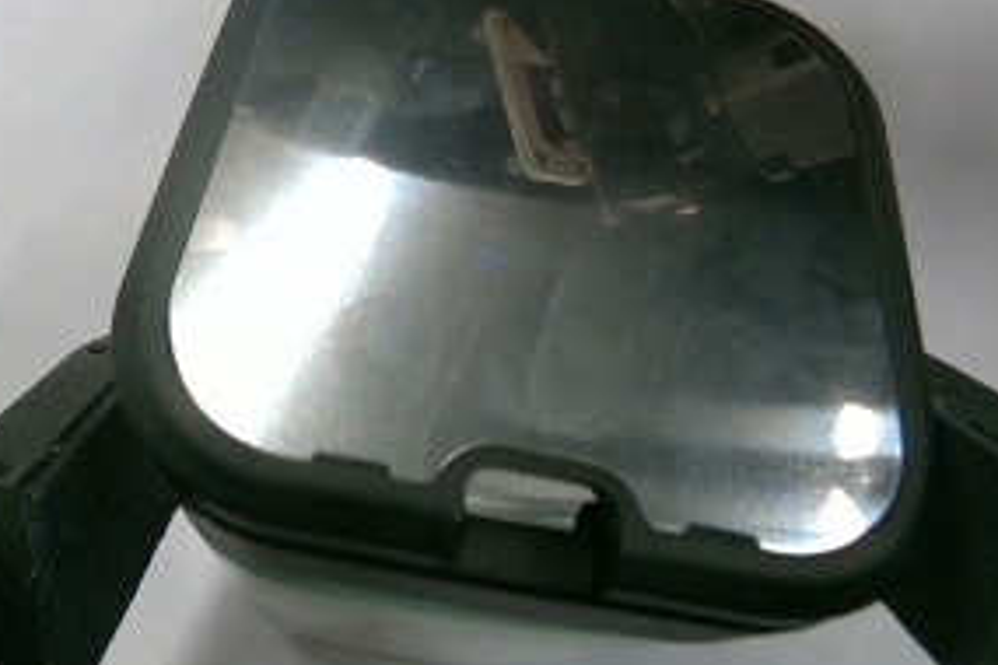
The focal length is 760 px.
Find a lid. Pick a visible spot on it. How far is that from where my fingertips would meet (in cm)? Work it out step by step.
Where the fingertips would meet: pixel (477, 367), depth: about 11.2 cm
Lid: pixel (520, 239), depth: about 7.6 cm
Ahead = object depth - fingertip depth = 7.6 - 11.2 = -3.6 cm
Right of the fingertips: about 0.1 cm
Down from the fingertips: about -1.3 cm
Straight-line distance = sqrt(ahead^2 + right^2 + down^2) = sqrt((-3.6)^2 + 0.1^2 + (-1.3)^2) = 3.8 cm
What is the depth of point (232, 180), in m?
0.07
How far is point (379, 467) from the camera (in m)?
0.06
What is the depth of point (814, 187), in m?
0.08
